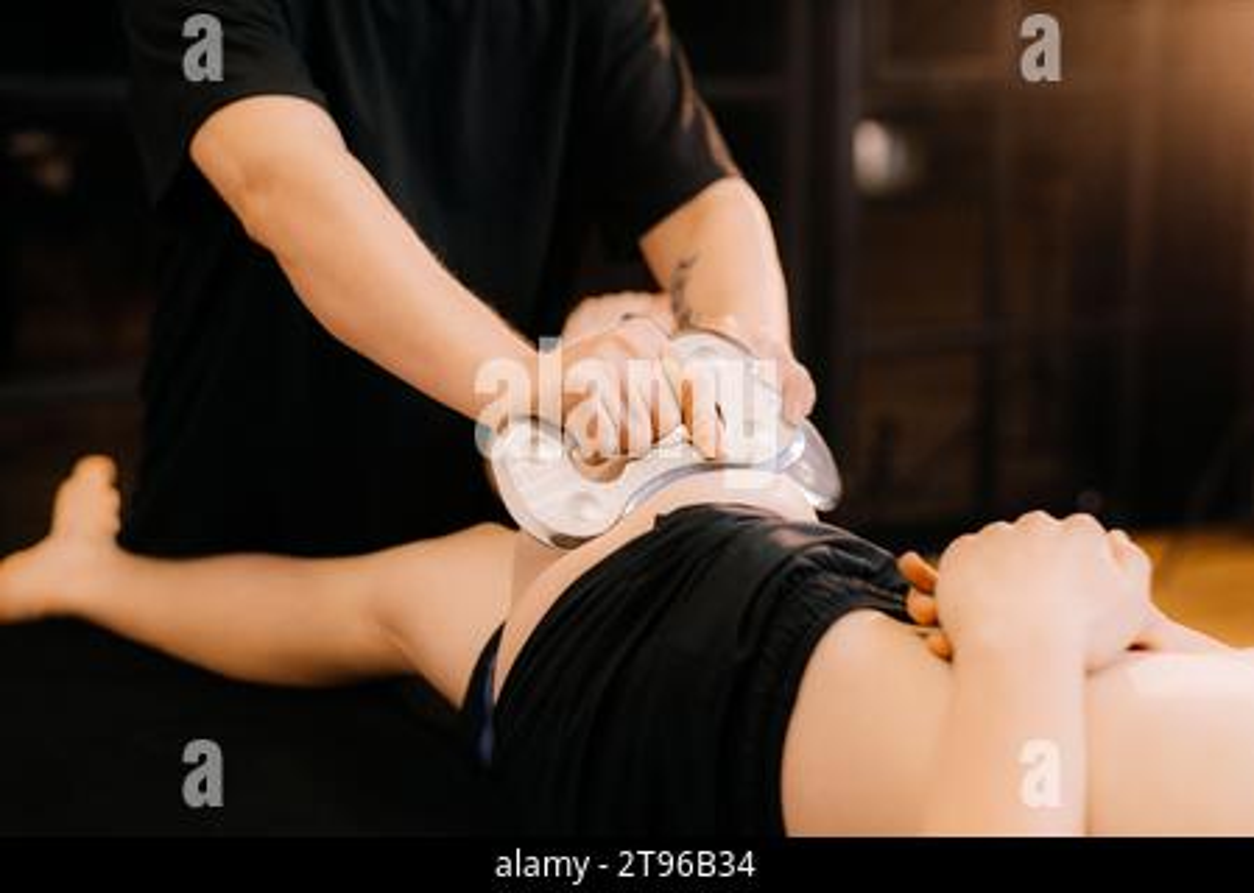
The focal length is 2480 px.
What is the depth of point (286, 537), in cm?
257.3
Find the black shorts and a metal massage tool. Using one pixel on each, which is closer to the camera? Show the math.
Black shorts: at (674, 679), depth ≈ 171.2 cm
Metal massage tool: at (629, 484), depth ≈ 193.2 cm
Comparison: 171.2 < 193.2
Answer: black shorts
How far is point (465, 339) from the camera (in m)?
2.158
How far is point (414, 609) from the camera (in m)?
2.203
